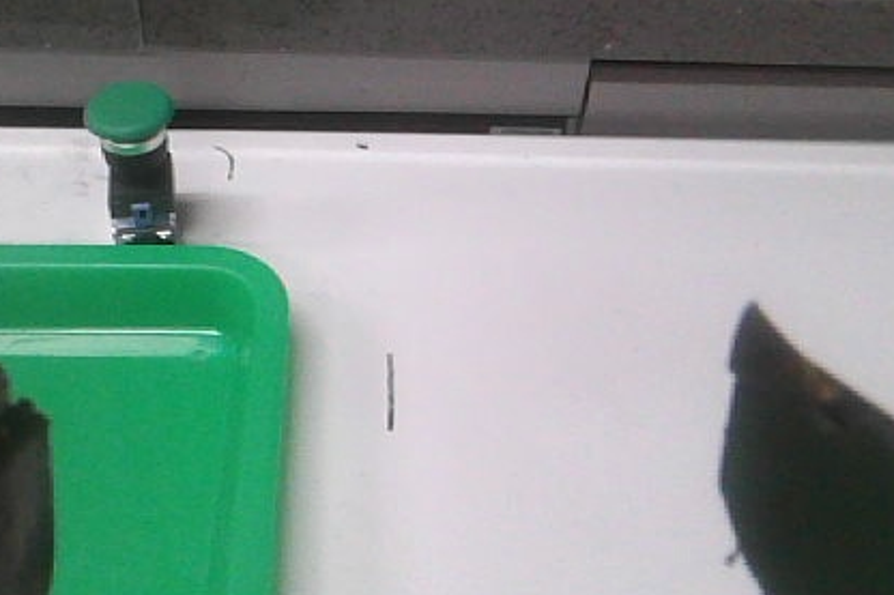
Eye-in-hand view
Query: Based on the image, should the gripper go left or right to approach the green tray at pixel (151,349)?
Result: Left.
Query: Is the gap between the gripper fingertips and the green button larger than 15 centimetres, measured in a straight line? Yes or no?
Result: Yes.
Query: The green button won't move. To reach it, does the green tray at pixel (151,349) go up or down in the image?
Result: Up.
